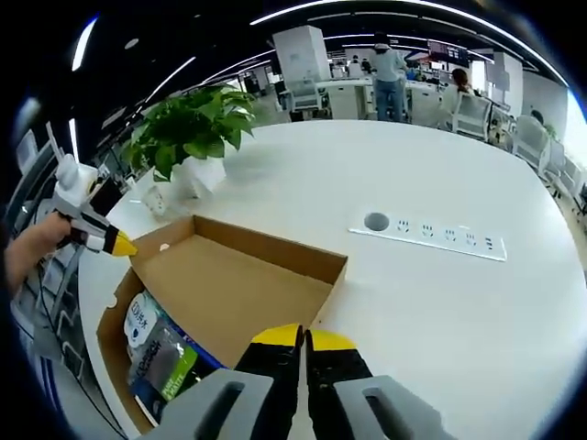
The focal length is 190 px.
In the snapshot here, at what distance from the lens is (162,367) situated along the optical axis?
0.131m

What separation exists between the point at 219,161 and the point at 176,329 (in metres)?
0.460

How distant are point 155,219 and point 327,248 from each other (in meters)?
0.553

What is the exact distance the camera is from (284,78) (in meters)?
3.726

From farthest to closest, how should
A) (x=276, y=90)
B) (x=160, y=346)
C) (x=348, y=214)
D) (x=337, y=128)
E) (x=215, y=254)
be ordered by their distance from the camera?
1. (x=276, y=90)
2. (x=337, y=128)
3. (x=348, y=214)
4. (x=215, y=254)
5. (x=160, y=346)

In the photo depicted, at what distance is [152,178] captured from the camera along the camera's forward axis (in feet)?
2.913

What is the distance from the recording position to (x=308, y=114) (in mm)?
2704

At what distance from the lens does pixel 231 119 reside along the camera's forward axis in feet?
1.206

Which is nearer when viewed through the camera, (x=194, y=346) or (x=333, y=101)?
(x=194, y=346)

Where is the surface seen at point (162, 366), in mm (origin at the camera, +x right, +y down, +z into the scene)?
(-152, 142, 132)

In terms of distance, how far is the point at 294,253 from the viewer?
0.244 meters

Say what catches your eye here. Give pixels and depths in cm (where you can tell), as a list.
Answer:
- white pot (201, 173): 44.3 cm
- brown cardboard shoe box (108, 341)
- green-and-black pouch (166, 368): 13.1 cm
- blue-and-white soft wipes pack (138, 317)
- socket strip (426, 234): 26.1 cm

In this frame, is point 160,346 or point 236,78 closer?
point 160,346

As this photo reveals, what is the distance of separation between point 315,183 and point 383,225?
182 millimetres

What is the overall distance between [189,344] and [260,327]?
0.083 m

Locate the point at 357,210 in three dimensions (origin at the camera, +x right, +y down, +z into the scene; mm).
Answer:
(94, -44, 326)

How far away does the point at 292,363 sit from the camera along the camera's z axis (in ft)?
0.222

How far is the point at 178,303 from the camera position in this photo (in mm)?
179
